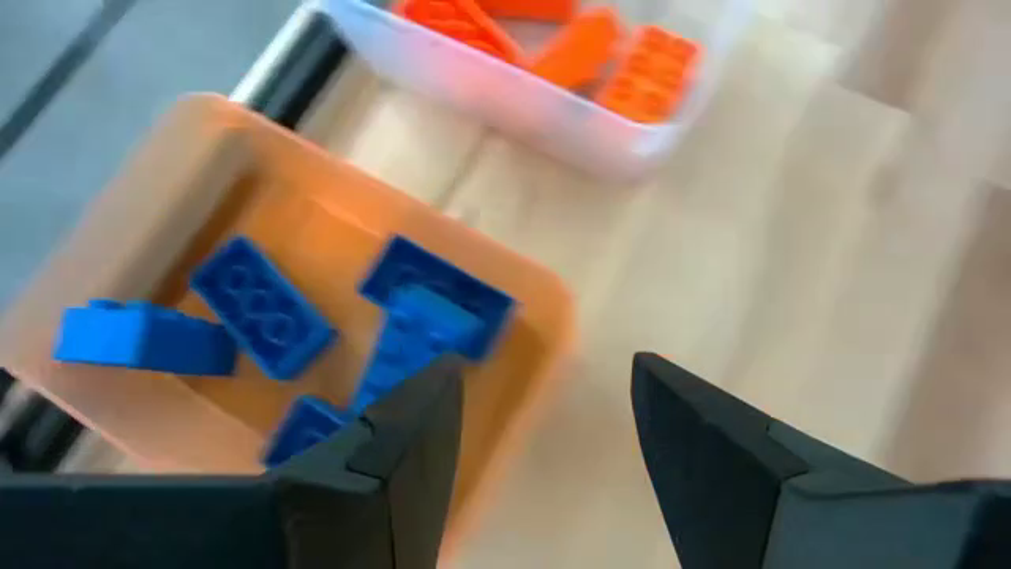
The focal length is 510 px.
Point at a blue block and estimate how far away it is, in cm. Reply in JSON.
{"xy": [281, 331], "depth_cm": 22.3}
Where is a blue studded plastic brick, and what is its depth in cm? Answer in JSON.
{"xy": [313, 419], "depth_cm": 21.4}
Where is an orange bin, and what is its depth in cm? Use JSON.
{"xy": [223, 179], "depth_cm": 24.4}
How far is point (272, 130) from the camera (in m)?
0.203
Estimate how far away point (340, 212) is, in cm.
25.6
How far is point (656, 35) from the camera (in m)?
0.249
